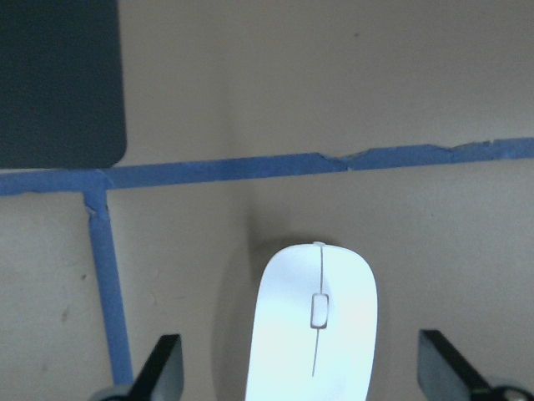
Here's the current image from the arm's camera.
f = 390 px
Is the fingertip distance to the mouse at (315, 317) shorter than 3 centimetres? Yep
